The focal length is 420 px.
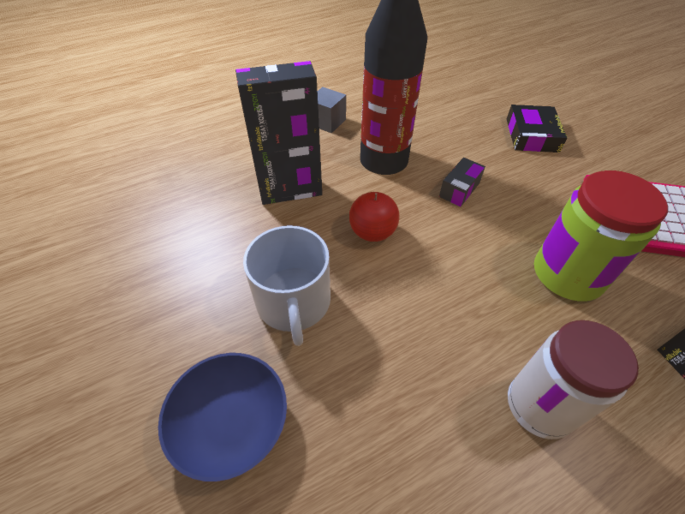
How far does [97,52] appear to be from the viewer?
2.849ft

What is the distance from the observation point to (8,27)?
37.02 inches

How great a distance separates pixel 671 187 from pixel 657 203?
24.9 centimetres

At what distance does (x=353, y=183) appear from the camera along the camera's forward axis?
24.31 inches

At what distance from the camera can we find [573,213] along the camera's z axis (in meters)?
0.427

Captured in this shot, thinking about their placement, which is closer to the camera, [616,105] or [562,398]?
[562,398]

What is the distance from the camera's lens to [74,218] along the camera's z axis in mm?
572

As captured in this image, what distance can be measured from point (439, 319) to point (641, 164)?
0.445 metres

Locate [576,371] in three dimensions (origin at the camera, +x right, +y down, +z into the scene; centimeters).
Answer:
(17.5, 8.5, 31.2)

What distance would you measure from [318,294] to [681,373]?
15.14 inches

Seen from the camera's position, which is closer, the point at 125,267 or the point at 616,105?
the point at 125,267

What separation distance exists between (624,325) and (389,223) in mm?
289

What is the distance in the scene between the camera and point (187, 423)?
39.5 cm

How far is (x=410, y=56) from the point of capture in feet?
1.616

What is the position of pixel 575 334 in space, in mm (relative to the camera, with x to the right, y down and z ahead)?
(185, 61, 331)

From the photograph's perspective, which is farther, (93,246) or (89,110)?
(89,110)

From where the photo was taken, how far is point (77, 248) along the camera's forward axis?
21.26 inches

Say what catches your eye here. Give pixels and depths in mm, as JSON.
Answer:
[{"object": "bowl", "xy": [222, 416], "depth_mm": 403}, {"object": "box", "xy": [535, 128], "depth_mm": 655}]
